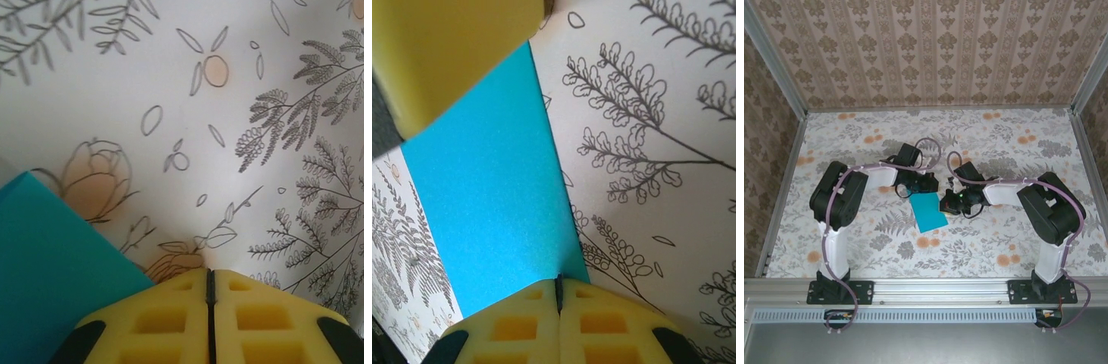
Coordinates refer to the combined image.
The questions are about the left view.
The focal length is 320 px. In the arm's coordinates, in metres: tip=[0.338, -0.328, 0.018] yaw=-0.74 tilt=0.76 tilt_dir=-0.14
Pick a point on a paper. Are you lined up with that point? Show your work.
Paper: at (11, 273)
Going straight down, the gripper lands at: (204, 281)
Offset right in the picture ~ -0.050 m
Offset up in the picture ~ 0.016 m
Picture right, in the arm's axes = (cos(yaw), sin(yaw)) = (cos(-0.74), sin(-0.74)) = (0.738, -0.674)
Picture up, in the arm's axes = (-sin(yaw), cos(yaw)) = (0.674, 0.738)
Move = offset right * picture right + offset up * picture up = -0.050 * (0.738, -0.674) + 0.016 * (0.674, 0.738) = (-0.026, 0.046) m
New position = tip + move = (0.338, -0.328) + (-0.026, 0.046) = (0.312, -0.282) m
Distance to move = sqrt((-0.026)**2 + 0.046**2) = 0.053 m
Lined up (within 0.02 m)? 0.053 >= 0.02, so no
